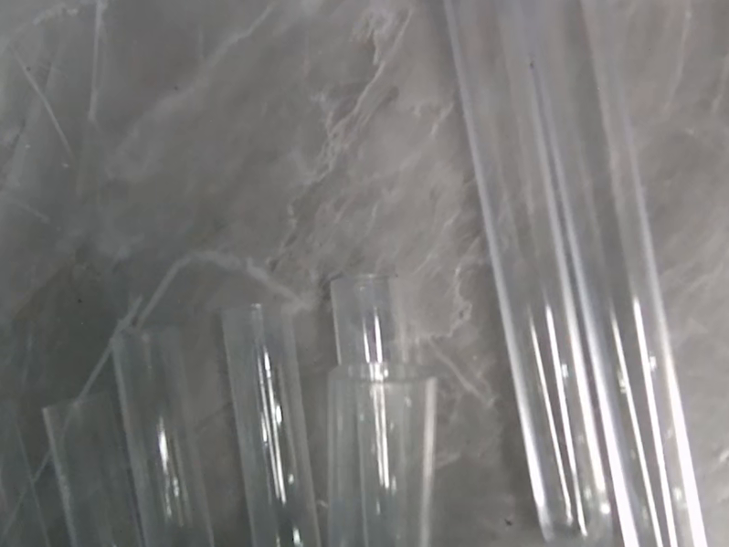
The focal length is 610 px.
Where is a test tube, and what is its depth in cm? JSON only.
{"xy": [561, 15], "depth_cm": 12.8}
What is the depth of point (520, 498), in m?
0.130
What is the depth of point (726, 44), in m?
0.120
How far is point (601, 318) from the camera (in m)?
0.126
